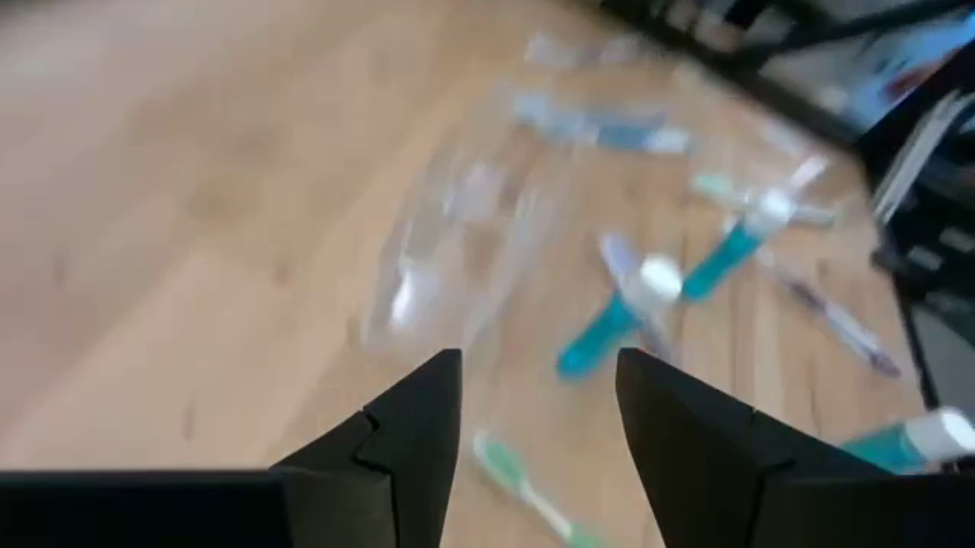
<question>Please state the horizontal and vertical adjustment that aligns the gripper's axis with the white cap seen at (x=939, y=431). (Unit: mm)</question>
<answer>221 right and 105 down</answer>
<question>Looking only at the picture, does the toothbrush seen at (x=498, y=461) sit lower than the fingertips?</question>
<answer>yes</answer>
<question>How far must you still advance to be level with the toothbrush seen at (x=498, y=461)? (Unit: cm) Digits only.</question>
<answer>11.3</answer>
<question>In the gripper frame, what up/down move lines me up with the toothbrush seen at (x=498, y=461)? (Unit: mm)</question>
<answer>122 down</answer>
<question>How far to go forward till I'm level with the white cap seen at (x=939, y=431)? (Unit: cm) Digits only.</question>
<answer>11.5</answer>
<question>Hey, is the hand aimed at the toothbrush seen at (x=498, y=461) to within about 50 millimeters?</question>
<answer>no</answer>
